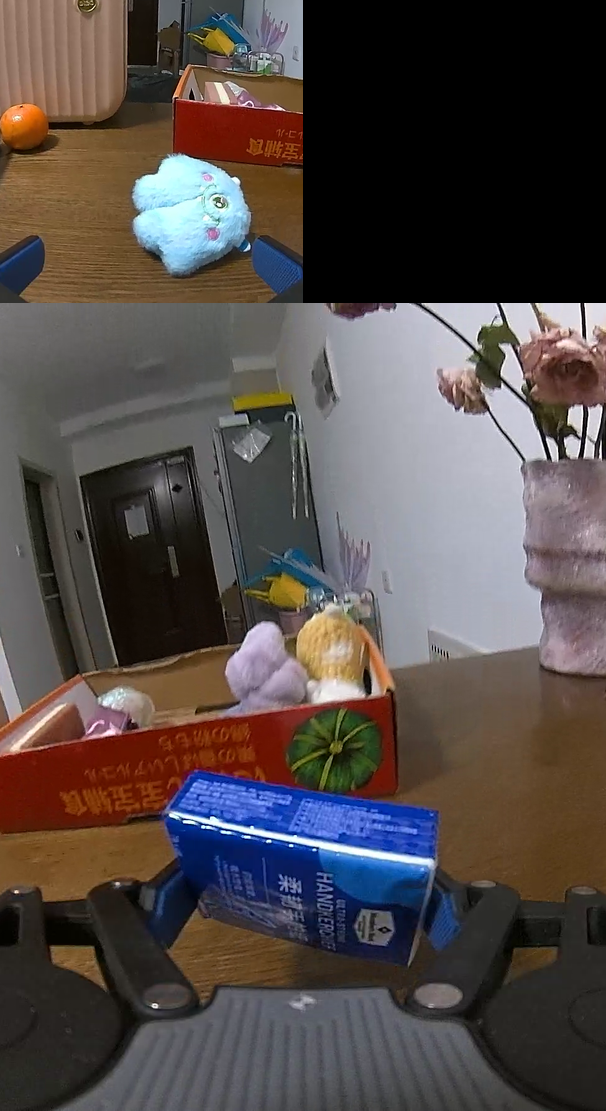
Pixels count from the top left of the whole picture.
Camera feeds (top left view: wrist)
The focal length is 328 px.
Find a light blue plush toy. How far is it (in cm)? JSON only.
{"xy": [192, 216], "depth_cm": 22.5}
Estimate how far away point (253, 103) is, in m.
0.42
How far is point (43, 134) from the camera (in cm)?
40.1
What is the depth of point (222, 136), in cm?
36.7
